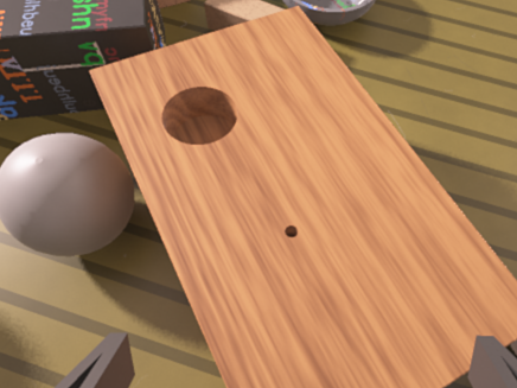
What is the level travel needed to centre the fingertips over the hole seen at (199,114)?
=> About 12.7 cm
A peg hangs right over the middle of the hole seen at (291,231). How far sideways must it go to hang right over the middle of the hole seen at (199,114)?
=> About 7.5 cm
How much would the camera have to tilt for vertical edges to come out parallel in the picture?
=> About 60 deg
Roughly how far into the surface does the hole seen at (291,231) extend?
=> About 0.8 cm
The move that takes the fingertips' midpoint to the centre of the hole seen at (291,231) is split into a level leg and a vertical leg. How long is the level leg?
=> About 5.8 cm
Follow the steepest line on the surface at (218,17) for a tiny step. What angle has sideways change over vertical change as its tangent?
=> About 0 deg
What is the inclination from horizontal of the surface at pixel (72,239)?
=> About 76 deg
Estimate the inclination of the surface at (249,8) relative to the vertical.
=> About 90 deg
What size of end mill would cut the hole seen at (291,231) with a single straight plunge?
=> About 0.6 cm
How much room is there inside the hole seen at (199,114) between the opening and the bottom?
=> About 2.2 cm
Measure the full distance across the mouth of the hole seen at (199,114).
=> About 3.6 cm
